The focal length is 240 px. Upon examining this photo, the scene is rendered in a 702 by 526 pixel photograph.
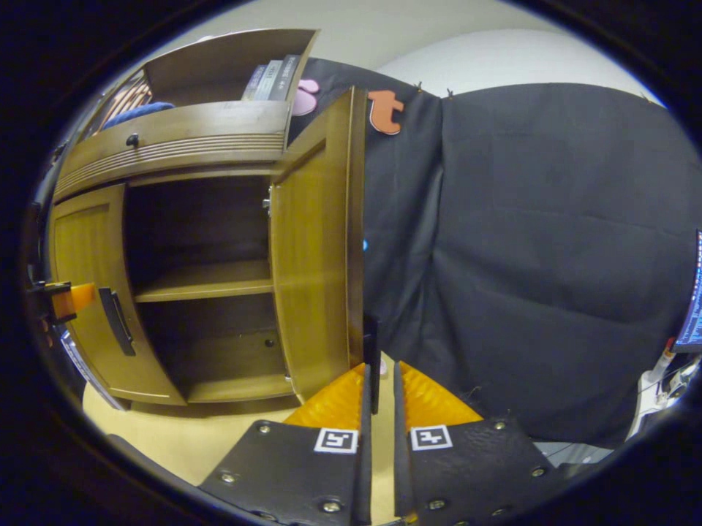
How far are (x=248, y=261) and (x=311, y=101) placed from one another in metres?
0.754

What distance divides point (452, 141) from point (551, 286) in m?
0.807

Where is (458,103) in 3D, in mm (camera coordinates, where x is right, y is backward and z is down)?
(479, -773, -883)

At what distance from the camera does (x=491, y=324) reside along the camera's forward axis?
737 millimetres

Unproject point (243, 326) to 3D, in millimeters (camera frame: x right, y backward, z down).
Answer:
(-371, -702, 240)

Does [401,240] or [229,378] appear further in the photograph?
[401,240]

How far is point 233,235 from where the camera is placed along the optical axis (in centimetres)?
59.2

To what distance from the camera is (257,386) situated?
0.470 meters

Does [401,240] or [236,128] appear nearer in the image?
[236,128]

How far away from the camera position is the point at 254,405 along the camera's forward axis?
1.549ft

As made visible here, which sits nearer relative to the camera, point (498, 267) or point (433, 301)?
point (498, 267)

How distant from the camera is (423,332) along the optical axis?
110.3 centimetres

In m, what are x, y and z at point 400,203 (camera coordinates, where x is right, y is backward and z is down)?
(0.198, -0.908, -0.279)

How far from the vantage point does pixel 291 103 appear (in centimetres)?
33.0

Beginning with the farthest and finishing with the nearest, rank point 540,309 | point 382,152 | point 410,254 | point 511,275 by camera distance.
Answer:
1. point 410,254
2. point 382,152
3. point 511,275
4. point 540,309

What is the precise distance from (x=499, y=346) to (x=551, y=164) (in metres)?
0.782

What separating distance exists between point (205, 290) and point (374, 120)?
3.061ft

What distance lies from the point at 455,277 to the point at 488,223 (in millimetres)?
292

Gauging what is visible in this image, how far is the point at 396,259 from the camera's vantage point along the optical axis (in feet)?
3.144

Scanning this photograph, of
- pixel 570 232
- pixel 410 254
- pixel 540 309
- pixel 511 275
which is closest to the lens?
pixel 570 232

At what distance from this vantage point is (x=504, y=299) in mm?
693

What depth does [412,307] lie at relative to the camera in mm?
1065

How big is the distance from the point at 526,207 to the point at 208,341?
1.178 metres
